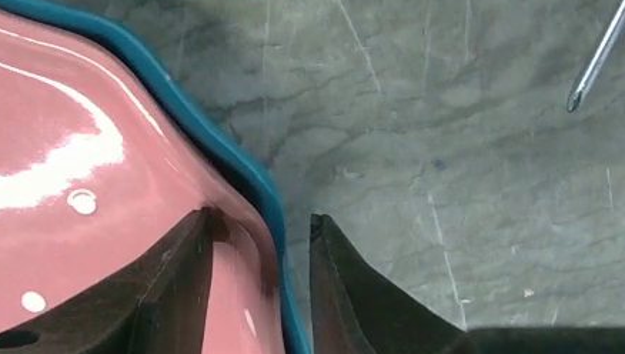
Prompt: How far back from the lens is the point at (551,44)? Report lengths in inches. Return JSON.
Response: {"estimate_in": 6.1}

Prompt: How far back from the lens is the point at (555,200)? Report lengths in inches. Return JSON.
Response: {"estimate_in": 6.7}

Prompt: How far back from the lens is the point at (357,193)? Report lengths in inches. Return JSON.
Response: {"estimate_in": 6.8}

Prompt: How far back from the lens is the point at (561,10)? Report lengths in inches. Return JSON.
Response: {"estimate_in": 5.9}

